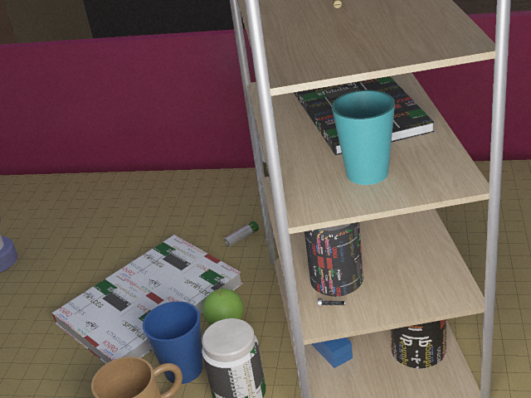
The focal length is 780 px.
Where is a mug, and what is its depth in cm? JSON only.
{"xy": [133, 379], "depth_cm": 104.2}
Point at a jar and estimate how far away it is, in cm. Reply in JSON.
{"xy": [335, 259], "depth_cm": 90.5}
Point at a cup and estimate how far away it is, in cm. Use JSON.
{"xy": [180, 348], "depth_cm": 103.6}
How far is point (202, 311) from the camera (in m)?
1.20
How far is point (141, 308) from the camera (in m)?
1.19
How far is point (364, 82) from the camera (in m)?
1.03
